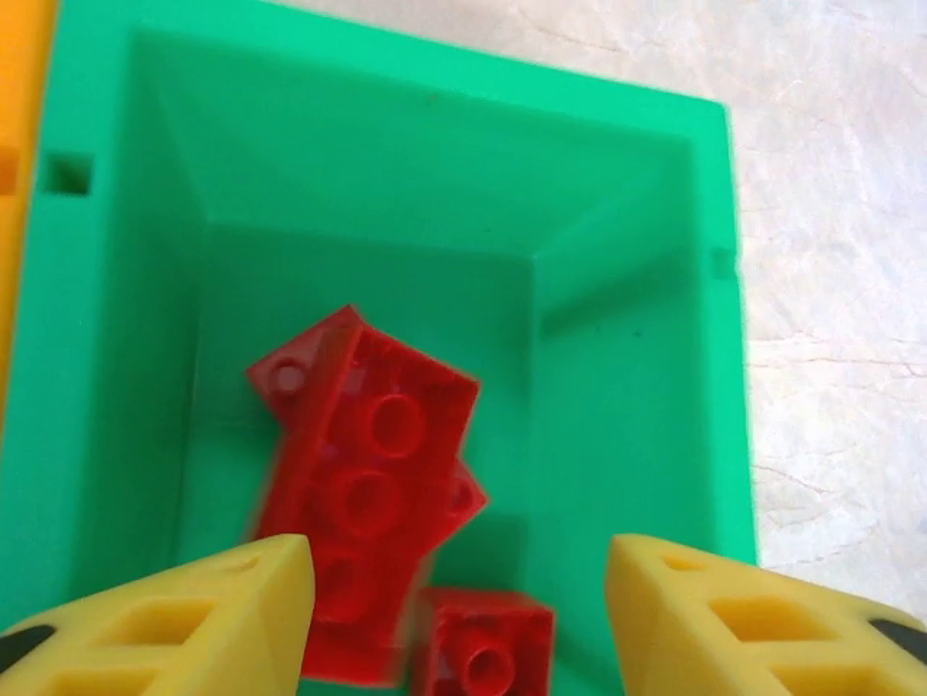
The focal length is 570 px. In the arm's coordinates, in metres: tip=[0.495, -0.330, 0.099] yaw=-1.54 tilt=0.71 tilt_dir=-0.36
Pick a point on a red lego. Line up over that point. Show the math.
Red lego: pixel (484, 644)
Going straight down, the gripper lands at: (413, 540)
Gap right in the image ≈ 0.019 m
Gap up in the image ≈ -0.026 m
Image right, in the arm's axes = (cos(yaw), sin(yaw)) = (cos(-1.54), sin(-1.54)) = (0.031, -1.000)
Image up, in the arm's axes = (-sin(yaw), cos(yaw)) = (1.000, 0.031)
Move = gap right × image right + gap up × image up = 0.019 × (0.031, -1.000) + (-0.026) × (1.000, 0.031) = (-0.025, -0.020) m
Target = tip + move = (0.495, -0.330) + (-0.025, -0.020) = (0.470, -0.350) m
Distance to move = √((-0.025)² + (-0.020)²) = 0.032 m
Lined up to begin with (within 0.02 m)? 0.032 ≥ 0.02, so no
